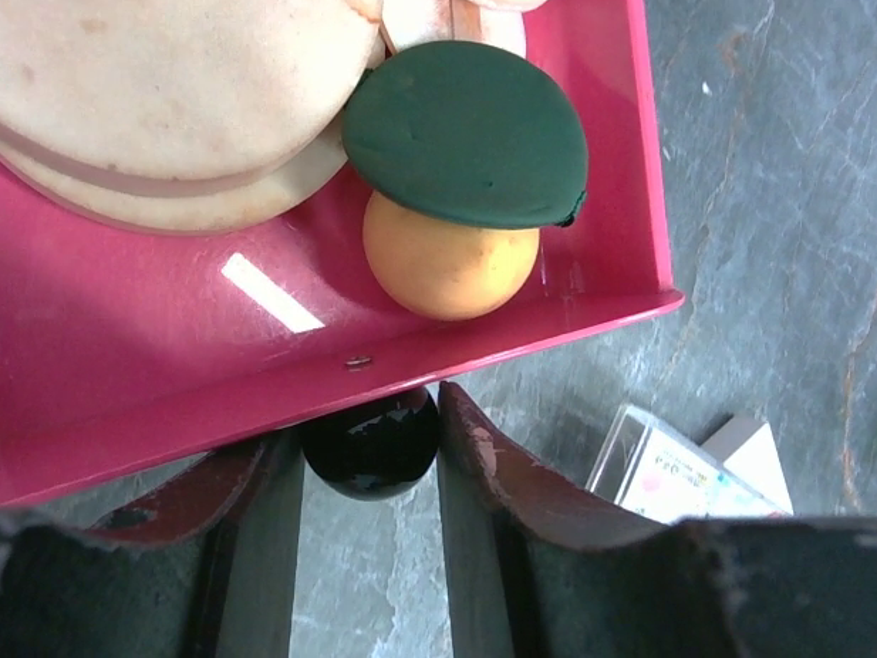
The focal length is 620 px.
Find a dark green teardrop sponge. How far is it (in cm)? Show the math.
Pixel: (464, 128)
Opposite edges: (345, 122), (584, 144)
Span in the image = √((584 - 345)² + (144 - 122)²) = 240 px
Physical span ≈ 4.9 cm
Distance = focal length · physical span / span in the image = 620 · 4.9 / 240 = 12.7 cm
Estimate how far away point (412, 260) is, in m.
0.128
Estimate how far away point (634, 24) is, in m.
0.148
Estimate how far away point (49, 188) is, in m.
0.112
